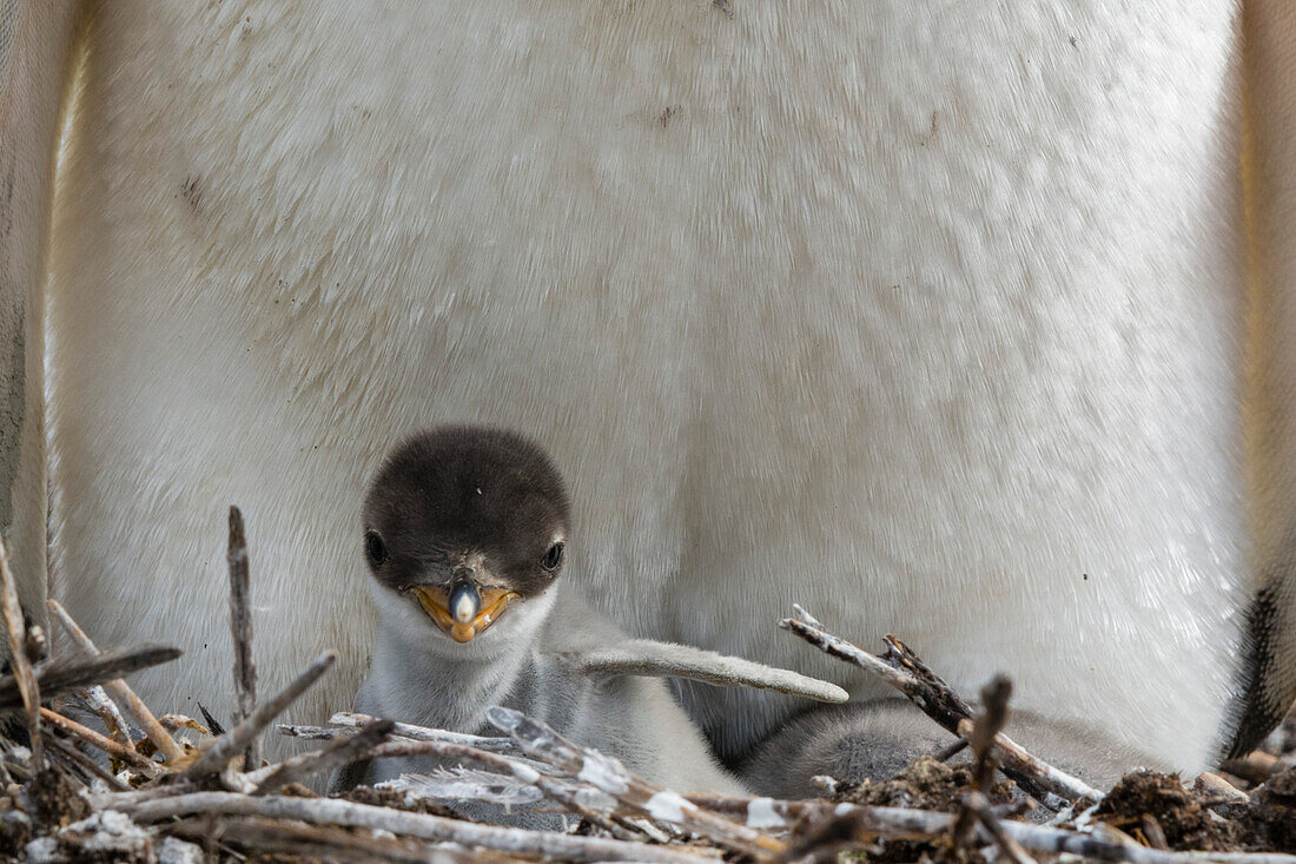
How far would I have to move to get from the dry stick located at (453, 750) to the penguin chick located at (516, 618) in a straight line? 96 mm
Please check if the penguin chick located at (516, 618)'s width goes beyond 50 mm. yes
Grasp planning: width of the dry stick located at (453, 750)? 5 mm
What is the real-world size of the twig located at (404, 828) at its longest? 107 mm
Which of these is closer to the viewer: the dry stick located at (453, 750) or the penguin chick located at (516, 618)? the dry stick
